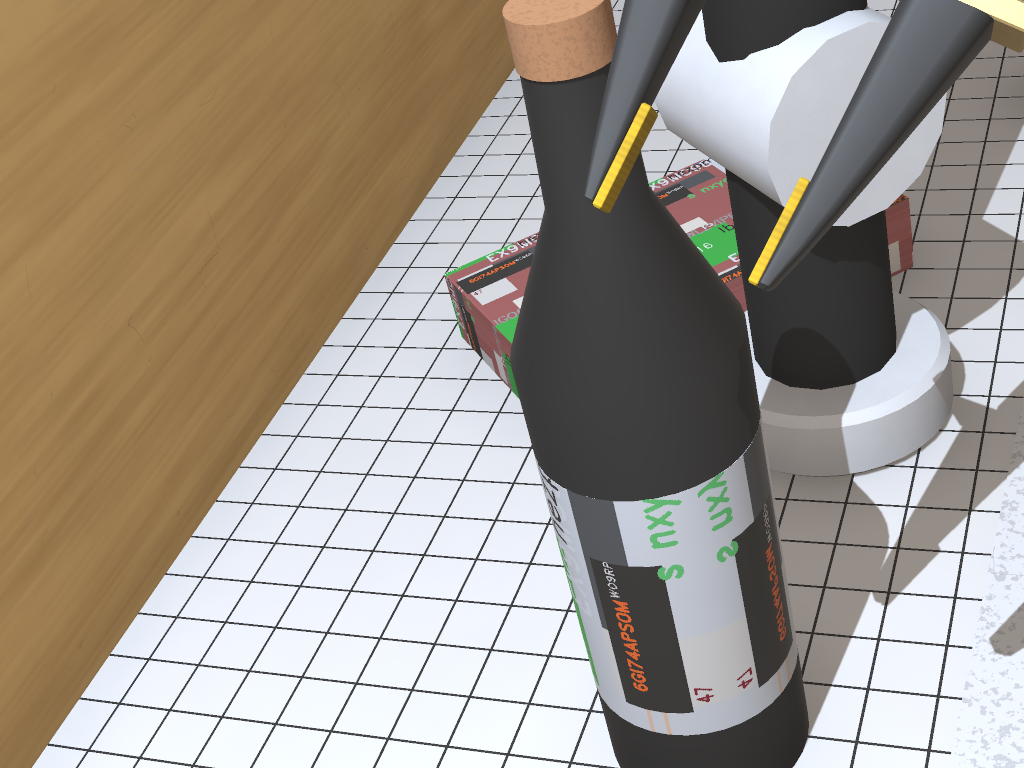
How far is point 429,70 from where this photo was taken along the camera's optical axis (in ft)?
3.302

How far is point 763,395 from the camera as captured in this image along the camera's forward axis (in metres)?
0.712

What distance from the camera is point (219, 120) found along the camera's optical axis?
31.07 inches

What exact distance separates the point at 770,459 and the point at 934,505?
0.246 ft

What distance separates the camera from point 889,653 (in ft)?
2.039

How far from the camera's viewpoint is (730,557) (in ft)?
1.694

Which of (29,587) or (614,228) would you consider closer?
(614,228)

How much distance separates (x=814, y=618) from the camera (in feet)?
2.116

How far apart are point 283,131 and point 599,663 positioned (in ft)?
1.305

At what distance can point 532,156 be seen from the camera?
1.020 metres

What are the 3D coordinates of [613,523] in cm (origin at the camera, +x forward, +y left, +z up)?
(50.4, -3.2, -4.4)

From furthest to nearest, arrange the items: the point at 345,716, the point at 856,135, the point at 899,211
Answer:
the point at 899,211
the point at 345,716
the point at 856,135

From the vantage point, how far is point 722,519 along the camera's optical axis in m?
0.507

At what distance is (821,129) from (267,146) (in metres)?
0.331

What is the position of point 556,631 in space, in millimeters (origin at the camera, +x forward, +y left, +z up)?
(671, -19, -105)

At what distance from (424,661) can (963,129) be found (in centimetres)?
47.8

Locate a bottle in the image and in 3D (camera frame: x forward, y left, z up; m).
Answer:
(648,440), at (0.481, -0.041, -0.017)

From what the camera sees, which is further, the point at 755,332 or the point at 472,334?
the point at 472,334
